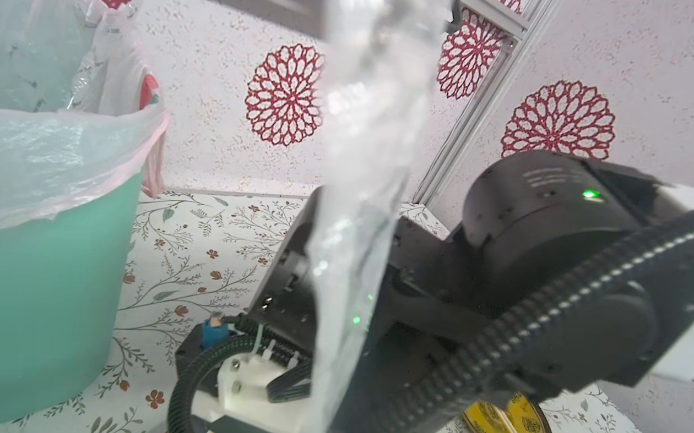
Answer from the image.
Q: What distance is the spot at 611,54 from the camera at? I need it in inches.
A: Approx. 29.2 in
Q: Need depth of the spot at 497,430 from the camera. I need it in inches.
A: Approx. 18.9 in
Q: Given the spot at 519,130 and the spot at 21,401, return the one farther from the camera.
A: The spot at 519,130
